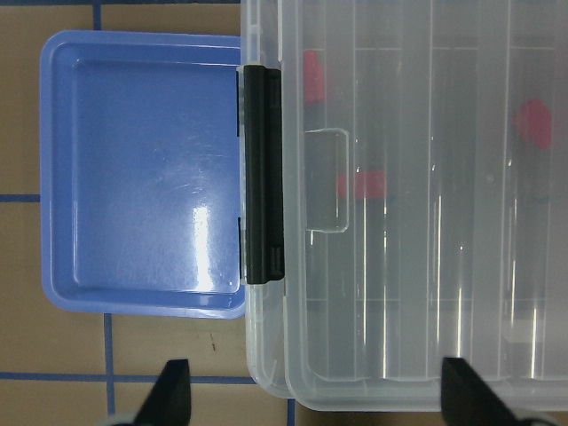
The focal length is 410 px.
Is the blue tray at pixel (x=140, y=210) situated within 0.63 metres of the tips of the gripper's fingers, straight-line?
A. Yes
B. No
A
The black latch strip is fixed in place; which horizontal direction should the blue tray at pixel (x=140, y=210) be shifted to reach it?
A. left
B. right
B
Suppose the gripper extends 0.4 metres forward. Do the fingertips end up short of the point level with the black latch strip?
A. No
B. Yes
A
With respect to the picture, does the blue tray at pixel (x=140, y=210) head down or up to reach the black latch strip?
A. up
B. down
A
